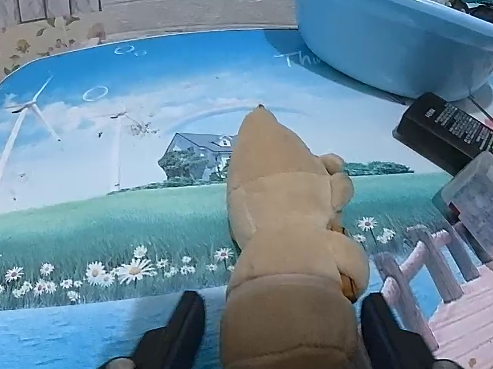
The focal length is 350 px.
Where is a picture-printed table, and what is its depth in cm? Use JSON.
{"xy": [52, 226], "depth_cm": 15.4}
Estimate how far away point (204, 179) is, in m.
0.186
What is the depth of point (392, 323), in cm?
9.2
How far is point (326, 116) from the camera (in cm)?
23.7
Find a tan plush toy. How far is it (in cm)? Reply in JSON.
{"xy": [282, 226], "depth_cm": 11.8}
